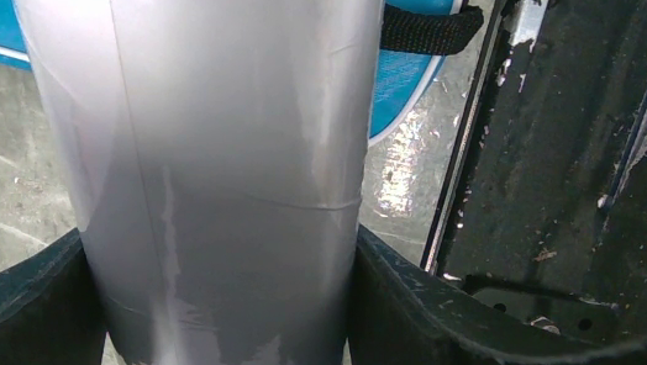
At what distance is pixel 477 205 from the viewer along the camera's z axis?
245mm

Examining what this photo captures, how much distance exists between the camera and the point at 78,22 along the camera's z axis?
0.232 feet

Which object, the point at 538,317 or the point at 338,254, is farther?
the point at 538,317

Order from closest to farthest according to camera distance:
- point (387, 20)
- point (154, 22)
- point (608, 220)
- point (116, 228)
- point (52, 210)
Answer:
point (154, 22)
point (116, 228)
point (387, 20)
point (52, 210)
point (608, 220)

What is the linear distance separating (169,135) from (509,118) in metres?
0.187

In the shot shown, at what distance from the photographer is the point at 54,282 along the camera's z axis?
0.093 metres

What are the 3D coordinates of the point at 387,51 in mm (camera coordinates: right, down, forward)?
(23, -48, 199)

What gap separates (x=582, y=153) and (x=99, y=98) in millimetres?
217

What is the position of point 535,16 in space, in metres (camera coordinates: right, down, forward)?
(0.084, -0.067, 0.224)

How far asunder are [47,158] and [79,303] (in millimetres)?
139

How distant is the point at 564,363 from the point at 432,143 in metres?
0.194

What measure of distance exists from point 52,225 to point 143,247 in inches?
6.54

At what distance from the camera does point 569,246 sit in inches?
9.93

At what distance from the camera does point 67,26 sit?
0.072 metres

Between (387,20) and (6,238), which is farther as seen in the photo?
(6,238)

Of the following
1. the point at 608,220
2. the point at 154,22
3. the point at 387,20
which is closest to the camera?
the point at 154,22

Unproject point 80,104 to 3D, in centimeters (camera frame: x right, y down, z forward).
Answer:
(-3.8, -1.2, 7.8)

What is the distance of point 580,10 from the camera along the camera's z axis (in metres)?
0.224

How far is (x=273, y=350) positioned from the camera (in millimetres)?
107

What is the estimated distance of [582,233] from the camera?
0.251 meters

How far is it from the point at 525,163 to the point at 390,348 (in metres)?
0.164

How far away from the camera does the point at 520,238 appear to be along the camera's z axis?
250mm

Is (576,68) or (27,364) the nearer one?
(27,364)
